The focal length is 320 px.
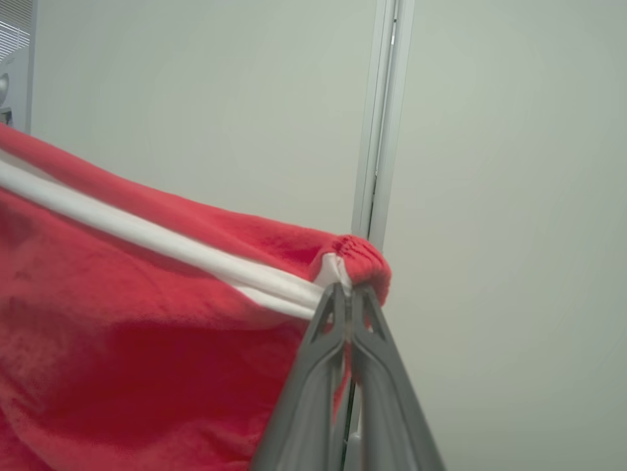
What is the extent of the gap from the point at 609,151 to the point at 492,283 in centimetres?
30.1

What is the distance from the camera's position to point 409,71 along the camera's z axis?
0.644m

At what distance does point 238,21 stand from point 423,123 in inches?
19.35

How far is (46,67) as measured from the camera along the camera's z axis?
97.4cm

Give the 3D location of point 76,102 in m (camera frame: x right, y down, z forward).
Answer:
(-0.637, -0.356, 0.932)

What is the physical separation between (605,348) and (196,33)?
108.9 centimetres

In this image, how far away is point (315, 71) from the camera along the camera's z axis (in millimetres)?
714

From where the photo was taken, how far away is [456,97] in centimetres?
61.1

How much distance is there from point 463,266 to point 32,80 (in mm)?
1245

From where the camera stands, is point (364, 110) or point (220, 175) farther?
point (220, 175)

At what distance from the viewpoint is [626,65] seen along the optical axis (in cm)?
50.8

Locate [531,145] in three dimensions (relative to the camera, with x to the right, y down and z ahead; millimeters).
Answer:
(396, -164, 561)

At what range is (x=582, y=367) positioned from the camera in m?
0.515

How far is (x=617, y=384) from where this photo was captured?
1.619 feet

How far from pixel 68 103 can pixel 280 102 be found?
2.062ft

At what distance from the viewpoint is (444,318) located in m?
0.605

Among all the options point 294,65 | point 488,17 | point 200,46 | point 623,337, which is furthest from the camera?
point 200,46

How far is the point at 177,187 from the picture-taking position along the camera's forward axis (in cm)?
82.1

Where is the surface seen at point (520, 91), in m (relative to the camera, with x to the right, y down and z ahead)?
(0.376, -0.262, 0.570)

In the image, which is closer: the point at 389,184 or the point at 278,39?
the point at 389,184

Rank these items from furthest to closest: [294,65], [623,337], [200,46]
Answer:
[200,46]
[294,65]
[623,337]

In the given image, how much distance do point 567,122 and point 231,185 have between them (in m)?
0.686

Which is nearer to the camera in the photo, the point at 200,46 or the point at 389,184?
the point at 389,184
